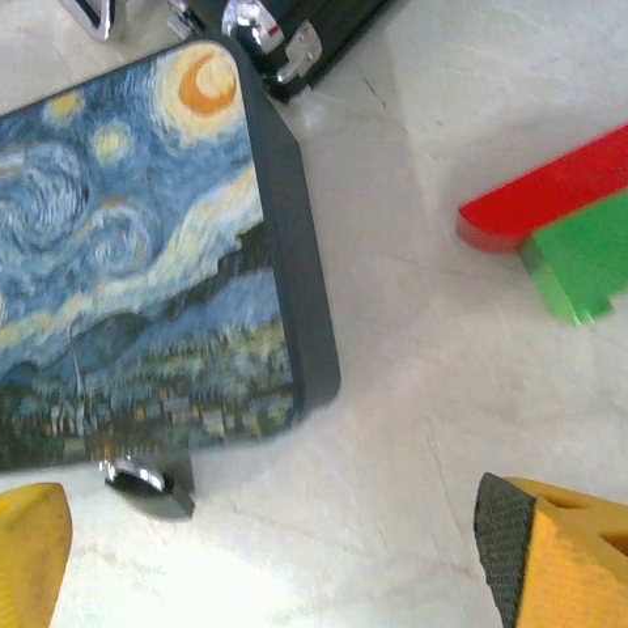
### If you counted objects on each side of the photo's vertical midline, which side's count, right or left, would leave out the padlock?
Right

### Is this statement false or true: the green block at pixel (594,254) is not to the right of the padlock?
False

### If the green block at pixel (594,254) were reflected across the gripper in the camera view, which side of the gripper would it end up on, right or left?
Left

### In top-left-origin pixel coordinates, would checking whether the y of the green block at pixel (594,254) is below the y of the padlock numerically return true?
Yes

